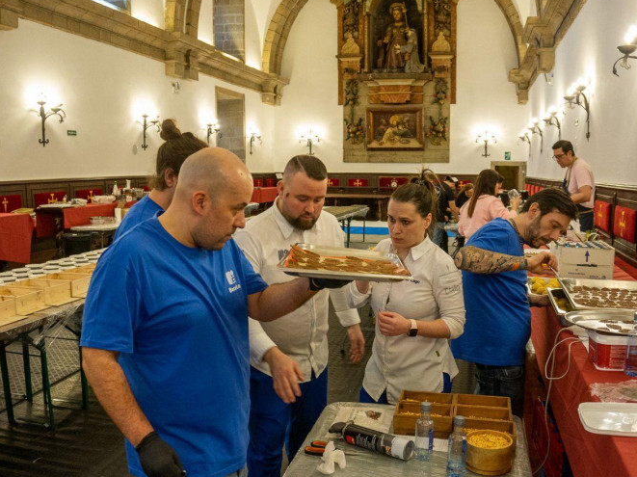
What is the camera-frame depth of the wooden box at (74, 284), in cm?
445.7
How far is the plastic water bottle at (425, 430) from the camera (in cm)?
203.1
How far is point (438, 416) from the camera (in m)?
2.135
